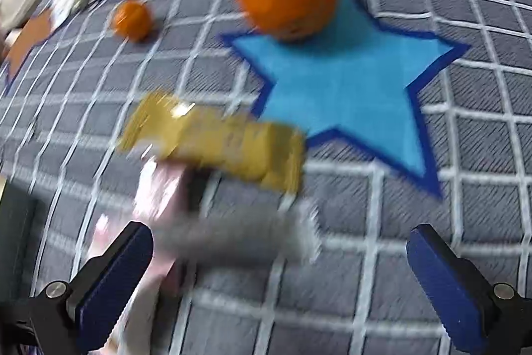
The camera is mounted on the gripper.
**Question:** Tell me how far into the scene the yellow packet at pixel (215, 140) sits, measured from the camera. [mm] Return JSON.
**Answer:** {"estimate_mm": 144}

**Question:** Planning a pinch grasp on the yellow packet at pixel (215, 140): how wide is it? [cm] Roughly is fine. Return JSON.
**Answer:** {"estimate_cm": 3}

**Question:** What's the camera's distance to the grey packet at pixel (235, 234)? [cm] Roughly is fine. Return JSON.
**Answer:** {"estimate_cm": 13}

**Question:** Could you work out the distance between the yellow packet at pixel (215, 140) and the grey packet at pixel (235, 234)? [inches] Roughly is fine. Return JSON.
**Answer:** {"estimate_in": 2}

